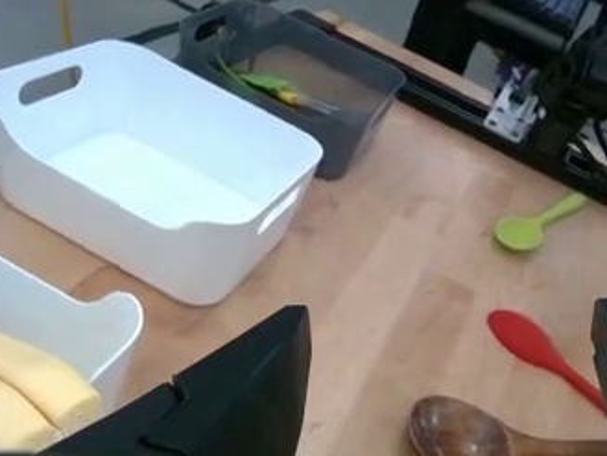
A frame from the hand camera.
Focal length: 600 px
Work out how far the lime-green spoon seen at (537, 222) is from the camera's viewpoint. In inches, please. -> 22.7 inches from the camera.
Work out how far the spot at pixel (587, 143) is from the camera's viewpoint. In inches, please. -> 28.7 inches from the camera.
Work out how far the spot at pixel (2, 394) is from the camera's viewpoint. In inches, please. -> 9.3 inches from the camera.
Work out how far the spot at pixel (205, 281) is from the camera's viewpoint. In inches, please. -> 15.4 inches from the camera.
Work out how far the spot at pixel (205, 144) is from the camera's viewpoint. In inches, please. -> 19.5 inches from the camera.
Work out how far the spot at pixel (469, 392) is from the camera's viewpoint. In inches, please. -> 16.0 inches from the camera.
